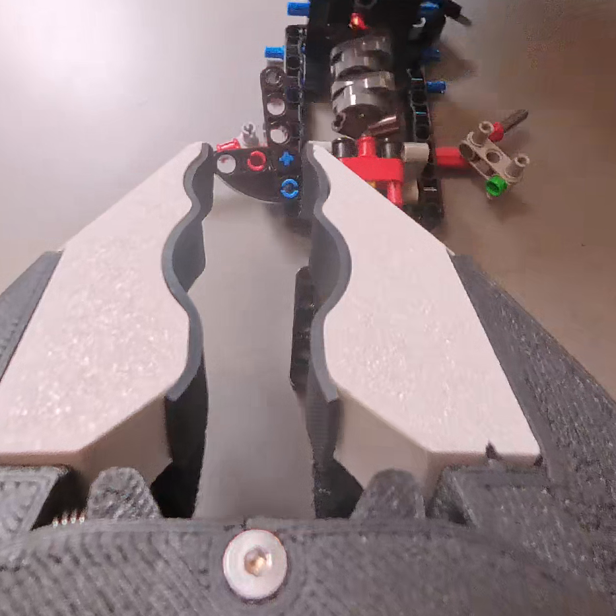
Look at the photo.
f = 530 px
The distance between the lens and pixel <350, 41> is 6.6 inches.
The distance between the lens and pixel <4, 607> is 2.0 inches.
The distance between the lens and pixel <133, 294> is 3.3 inches.
The distance between the lens and pixel <117, 439> is 2.7 inches.
The distance between the lens and pixel <152, 51> is 7.9 inches.
